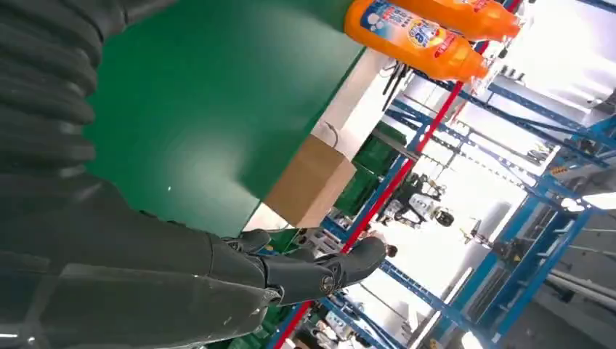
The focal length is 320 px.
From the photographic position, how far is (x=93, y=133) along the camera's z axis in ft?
1.118

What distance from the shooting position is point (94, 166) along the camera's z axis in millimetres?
368

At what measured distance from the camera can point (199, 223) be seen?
0.625 metres

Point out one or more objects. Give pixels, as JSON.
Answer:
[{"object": "upright bottles", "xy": [413, 33]}]
